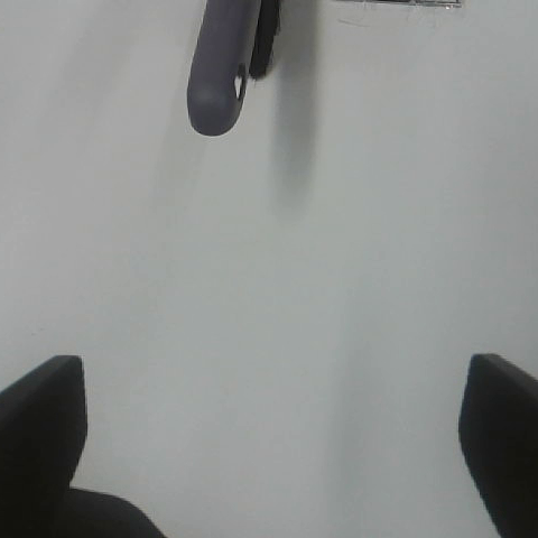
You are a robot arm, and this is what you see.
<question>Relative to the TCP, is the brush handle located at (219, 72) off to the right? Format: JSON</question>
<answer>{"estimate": false}</answer>
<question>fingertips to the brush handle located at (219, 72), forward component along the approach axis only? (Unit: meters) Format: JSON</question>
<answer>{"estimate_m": 0.196}</answer>
